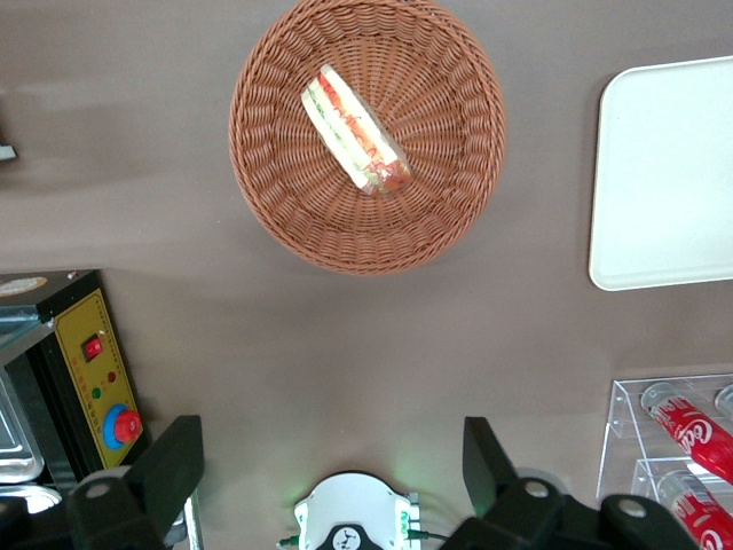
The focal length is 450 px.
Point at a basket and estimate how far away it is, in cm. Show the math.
Position in the image: (276, 185)
Opposite edges: (229, 137), (504, 137)
Apparent size = 504 − 229 = 275 px
Real size ≈ 29.0 cm
Depth = focal length × real size ÷ apparent size = 450 × 29.0 ÷ 275 = 47.5 cm
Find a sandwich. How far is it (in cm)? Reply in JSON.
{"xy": [353, 128], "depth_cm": 42.4}
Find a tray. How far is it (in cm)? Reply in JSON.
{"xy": [664, 172], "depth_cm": 53.0}
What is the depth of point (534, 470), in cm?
68.4
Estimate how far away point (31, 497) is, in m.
0.551
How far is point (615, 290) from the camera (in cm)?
58.7
